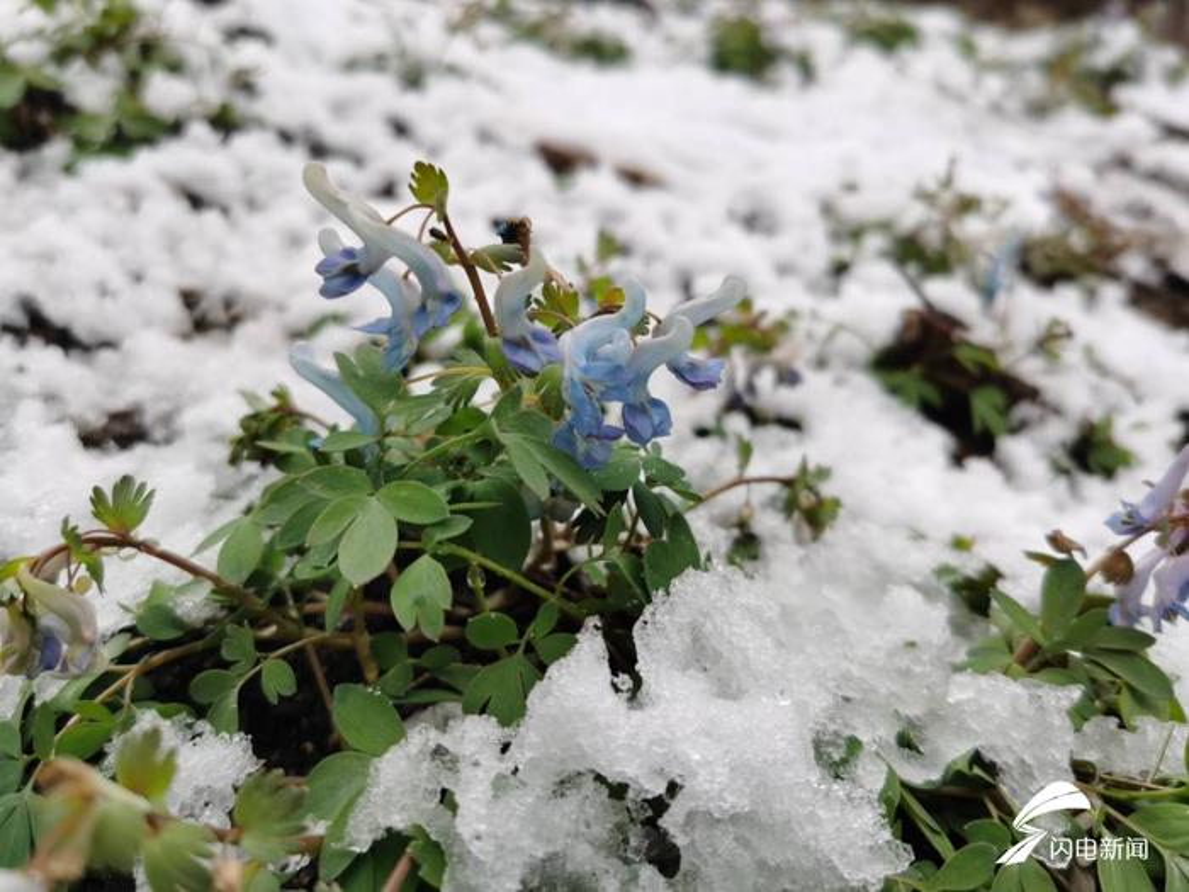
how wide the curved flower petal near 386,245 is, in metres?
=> 0.007 metres
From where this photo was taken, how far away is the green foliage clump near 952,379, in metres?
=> 0.258 metres
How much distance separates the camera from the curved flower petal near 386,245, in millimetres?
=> 146 millimetres
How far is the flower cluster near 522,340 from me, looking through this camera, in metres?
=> 0.146 metres
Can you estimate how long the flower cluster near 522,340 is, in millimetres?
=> 47 millimetres
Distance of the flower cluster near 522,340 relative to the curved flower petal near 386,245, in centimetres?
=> 1.9 centimetres
